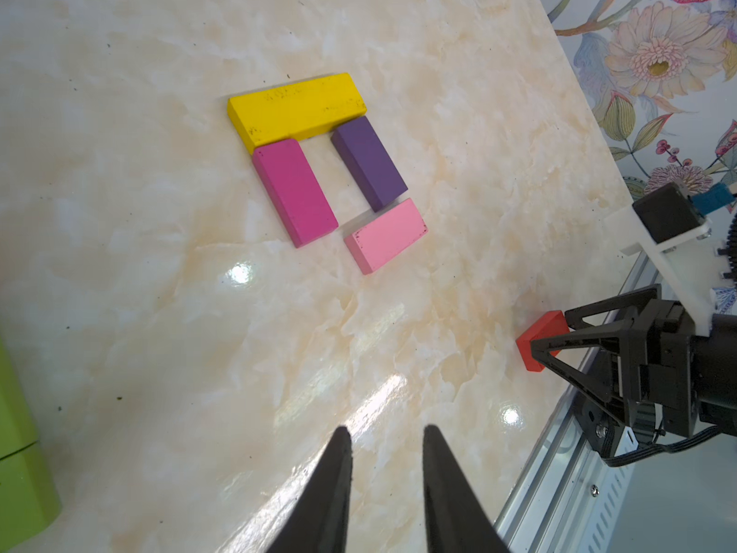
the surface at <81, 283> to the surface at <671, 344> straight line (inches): 13
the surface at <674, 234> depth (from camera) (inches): 7
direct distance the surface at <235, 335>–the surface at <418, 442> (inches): 6
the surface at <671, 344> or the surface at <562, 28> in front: surface at <671, 344>
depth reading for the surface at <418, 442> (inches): 9
